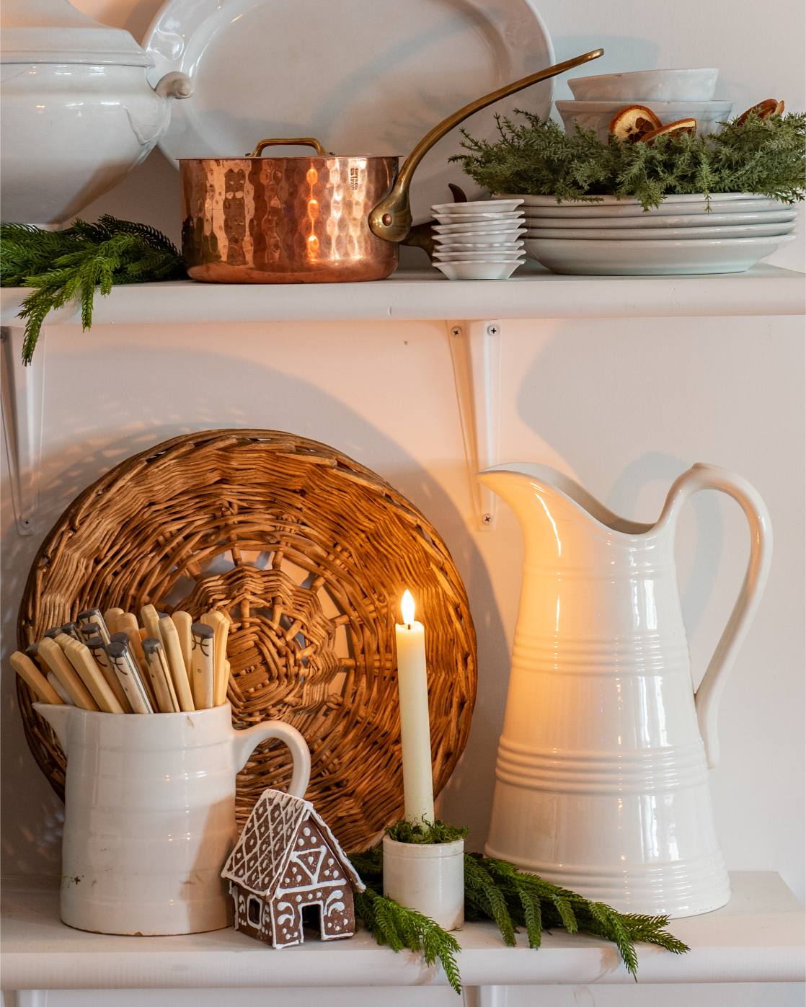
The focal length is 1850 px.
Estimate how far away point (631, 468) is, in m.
1.646
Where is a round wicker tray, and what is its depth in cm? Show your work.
Location: (279, 603)
Endpoints: (90, 486), (464, 732)
Span in the image = √((464 − 90)² + (732 − 486)²) = 448 px
Physical span ≈ 39.4 cm
Distance from the camera = focal length × physical span ÷ span in the image = 1850 × 39.4 ÷ 448 = 162.7 cm
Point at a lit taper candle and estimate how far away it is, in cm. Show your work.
Location: (413, 716)
Endpoints: (407, 591), (419, 821)
Span in the image = √((419 − 407)² + (821 − 591)²) = 230 px
Physical span ≈ 18.2 cm
Distance from the camera = focal length × physical span ÷ span in the image = 1850 × 18.2 ÷ 230 = 146.4 cm
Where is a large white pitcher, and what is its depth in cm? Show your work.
Location: (613, 700)
Endpoints: (606, 509), (621, 908)
Span in the image = √((621 − 606)² + (908 − 509)²) = 399 px
Physical span ≈ 32.3 cm
Distance from the camera = focal length × physical span ÷ span in the image = 1850 × 32.3 ÷ 399 = 149.8 cm
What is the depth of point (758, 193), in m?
1.411
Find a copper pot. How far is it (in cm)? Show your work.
Location: (309, 210)
Endpoints: (182, 251), (600, 55)
Span in the image = √((600 − 182)² + (251 − 55)²) = 462 px
Physical span ≈ 35.5 cm
Distance from the camera = focal length × physical span ÷ span in the image = 1850 × 35.5 ÷ 462 = 142.2 cm
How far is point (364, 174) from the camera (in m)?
1.428
